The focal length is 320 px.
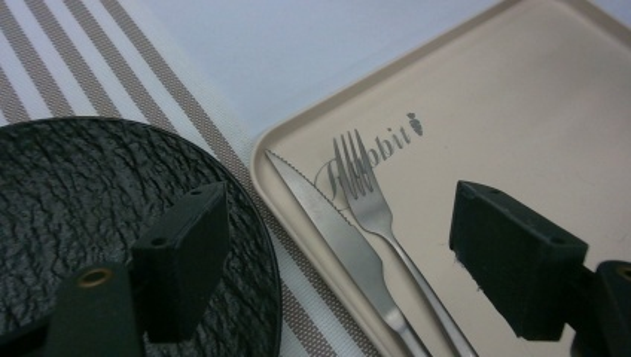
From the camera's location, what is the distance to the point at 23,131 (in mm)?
174

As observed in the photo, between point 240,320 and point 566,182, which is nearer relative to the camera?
point 240,320

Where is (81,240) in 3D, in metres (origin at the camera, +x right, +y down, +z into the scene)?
(-0.121, 0.032, 0.165)

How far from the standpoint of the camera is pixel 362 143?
22.5 centimetres

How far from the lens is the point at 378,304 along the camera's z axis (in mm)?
176

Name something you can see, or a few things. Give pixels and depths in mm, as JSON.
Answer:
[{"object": "fork", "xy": [372, 208], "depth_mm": 204}, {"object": "tray", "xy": [523, 112], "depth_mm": 259}]

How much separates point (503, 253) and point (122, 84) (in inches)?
9.76

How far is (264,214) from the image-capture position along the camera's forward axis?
0.195 meters

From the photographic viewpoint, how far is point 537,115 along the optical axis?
10.22 inches

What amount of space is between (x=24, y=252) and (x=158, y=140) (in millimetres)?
84

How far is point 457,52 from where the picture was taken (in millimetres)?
280

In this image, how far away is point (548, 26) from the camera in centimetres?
31.6

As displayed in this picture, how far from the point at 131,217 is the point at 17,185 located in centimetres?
6.1

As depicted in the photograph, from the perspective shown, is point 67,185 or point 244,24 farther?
point 244,24

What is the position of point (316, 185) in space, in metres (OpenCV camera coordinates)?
(0.000, 0.004, 0.206)

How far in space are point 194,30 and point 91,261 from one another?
0.187m

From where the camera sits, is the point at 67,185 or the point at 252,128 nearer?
the point at 67,185

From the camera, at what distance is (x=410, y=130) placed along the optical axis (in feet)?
0.774
